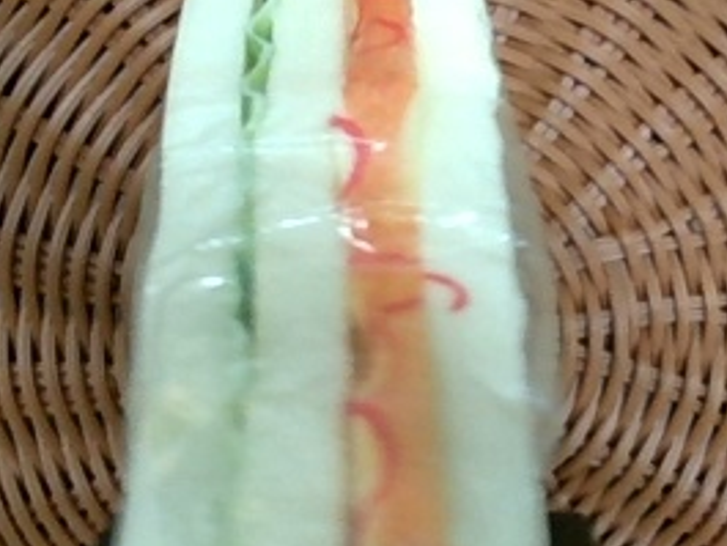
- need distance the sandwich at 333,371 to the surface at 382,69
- 4.3 centimetres.
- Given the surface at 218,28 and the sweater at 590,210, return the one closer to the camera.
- No sweater visible.
